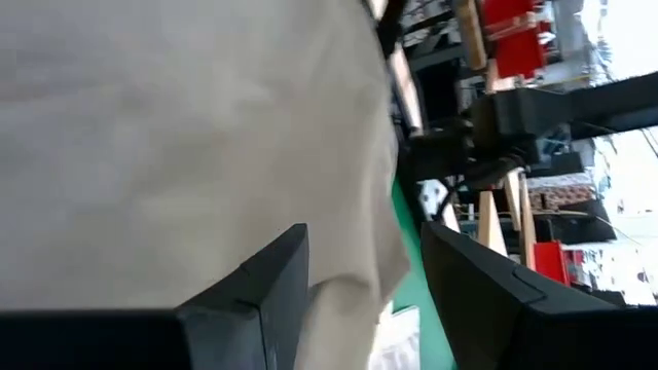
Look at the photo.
The range from the camera to the spot at pixel x=146, y=124 is 157 mm.
The depth of the spot at pixel x=71, y=170 is 130 mm.
Seen from the camera, the spot at pixel x=149, y=67 lies at a depth of 163 mm.
